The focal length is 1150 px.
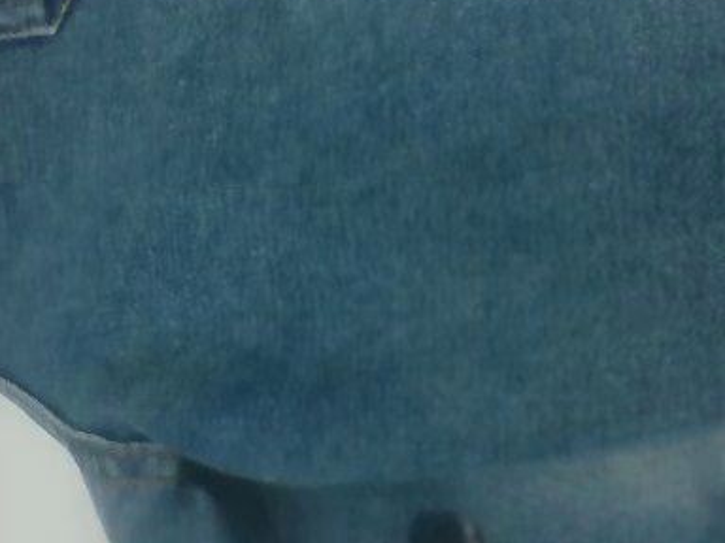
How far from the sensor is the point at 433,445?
0.194m

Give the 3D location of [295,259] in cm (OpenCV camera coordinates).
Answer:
(-1.2, -0.2, 20.6)

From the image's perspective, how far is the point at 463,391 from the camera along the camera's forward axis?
0.635 feet

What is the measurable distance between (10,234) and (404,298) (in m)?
0.082

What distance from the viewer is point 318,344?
20.2cm

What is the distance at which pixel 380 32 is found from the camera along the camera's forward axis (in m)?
0.211

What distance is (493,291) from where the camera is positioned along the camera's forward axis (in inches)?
7.74

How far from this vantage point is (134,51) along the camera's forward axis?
0.223 metres

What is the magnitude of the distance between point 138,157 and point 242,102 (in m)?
0.023

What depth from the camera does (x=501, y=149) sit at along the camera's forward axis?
20.0cm

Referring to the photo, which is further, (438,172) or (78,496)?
(78,496)

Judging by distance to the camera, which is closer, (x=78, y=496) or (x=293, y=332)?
(x=293, y=332)

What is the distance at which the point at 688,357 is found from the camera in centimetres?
18.5

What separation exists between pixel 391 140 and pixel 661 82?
47mm

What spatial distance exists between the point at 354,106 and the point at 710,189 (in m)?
0.063

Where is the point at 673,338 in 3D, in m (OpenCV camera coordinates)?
(0.050, 0.011, 0.187)

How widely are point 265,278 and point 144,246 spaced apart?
25mm

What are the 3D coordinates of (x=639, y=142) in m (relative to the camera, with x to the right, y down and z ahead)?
(0.046, -0.022, 0.195)

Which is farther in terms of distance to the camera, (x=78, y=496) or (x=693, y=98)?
(x=78, y=496)

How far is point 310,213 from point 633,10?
0.217 feet

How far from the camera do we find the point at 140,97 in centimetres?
22.2
